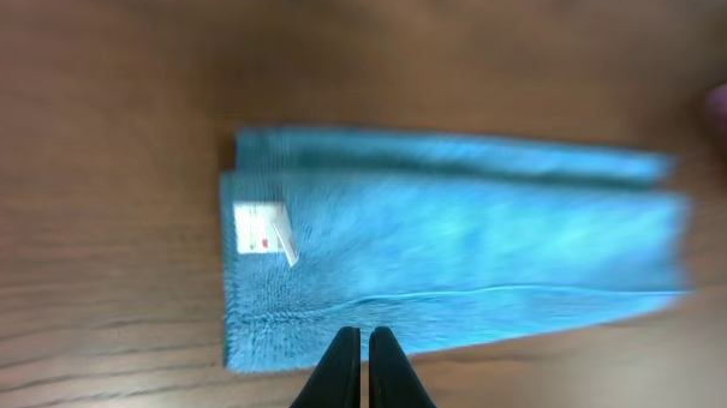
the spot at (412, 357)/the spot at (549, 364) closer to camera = spot at (412, 357)
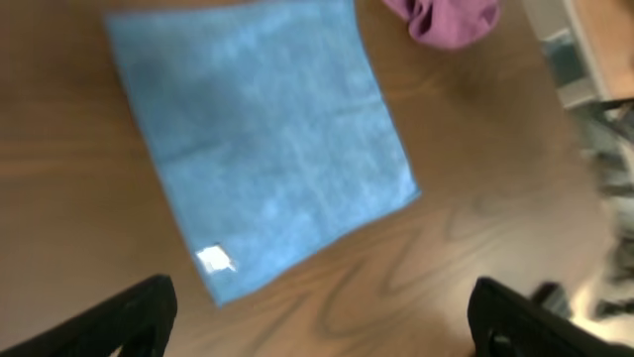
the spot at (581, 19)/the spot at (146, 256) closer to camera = spot at (146, 256)
